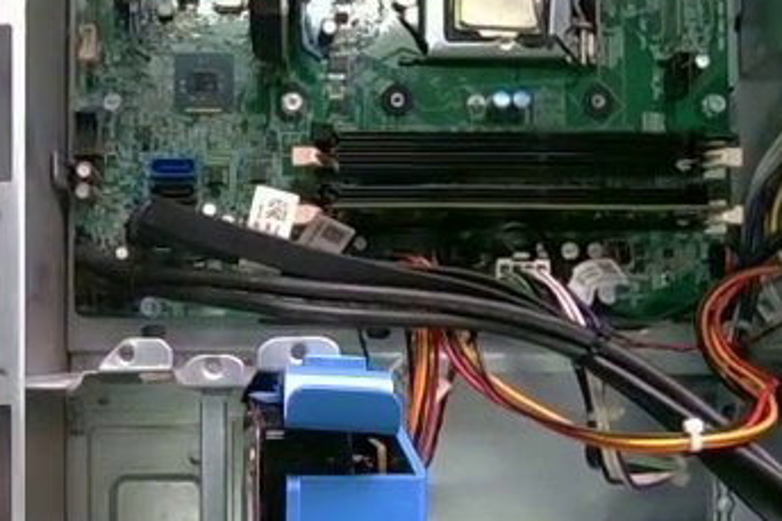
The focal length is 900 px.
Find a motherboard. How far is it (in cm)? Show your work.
Location: (389, 17)
Opposite edges: (73, 51), (730, 51)
Span in pixels = 730 - 73 = 657 px
Real span: about 24.4 cm
Distance from the camera = focal length * real span / span in pixels = 900 * 24.4 / 657 = 33.4 cm
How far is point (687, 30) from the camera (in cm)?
33.3
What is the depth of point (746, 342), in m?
0.312
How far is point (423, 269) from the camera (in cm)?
26.9
